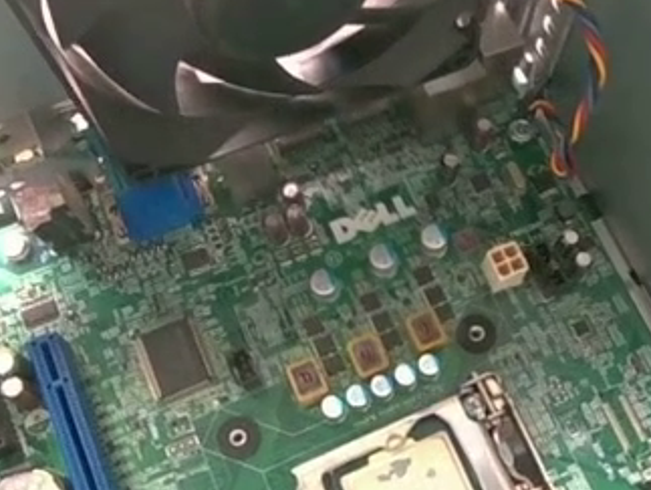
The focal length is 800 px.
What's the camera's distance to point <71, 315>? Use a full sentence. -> The distance from the camera to point <71, 315> is 24.6 cm.
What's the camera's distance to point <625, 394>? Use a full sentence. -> The distance from the camera to point <625, 394> is 22.7 cm.
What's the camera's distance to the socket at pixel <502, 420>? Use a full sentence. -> The distance from the camera to the socket at pixel <502, 420> is 22.5 cm.
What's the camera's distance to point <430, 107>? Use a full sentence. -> The distance from the camera to point <430, 107> is 24.5 cm.
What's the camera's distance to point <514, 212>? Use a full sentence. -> The distance from the camera to point <514, 212> is 25.0 cm.
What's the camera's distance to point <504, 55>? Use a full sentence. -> The distance from the camera to point <504, 55> is 24.2 cm.
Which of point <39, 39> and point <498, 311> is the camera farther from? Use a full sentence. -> Given point <39, 39> and point <498, 311>, the farther one from the lens is point <498, 311>.
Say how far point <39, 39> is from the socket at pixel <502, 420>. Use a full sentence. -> A string stretched from point <39, 39> to the socket at pixel <502, 420> would measure 15.3 cm.
